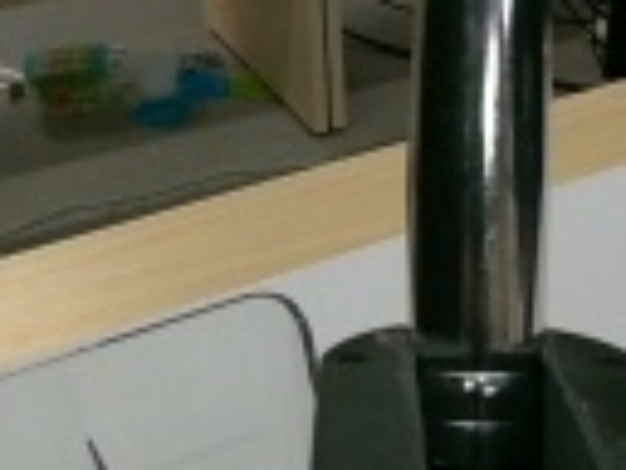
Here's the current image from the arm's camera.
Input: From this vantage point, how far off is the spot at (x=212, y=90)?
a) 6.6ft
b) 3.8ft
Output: a
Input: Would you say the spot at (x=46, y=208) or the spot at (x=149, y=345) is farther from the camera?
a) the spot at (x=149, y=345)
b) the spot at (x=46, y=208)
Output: b
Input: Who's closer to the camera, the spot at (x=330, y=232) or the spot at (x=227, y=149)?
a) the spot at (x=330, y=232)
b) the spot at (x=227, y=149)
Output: a
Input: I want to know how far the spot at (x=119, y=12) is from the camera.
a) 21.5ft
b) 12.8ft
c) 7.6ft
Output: c
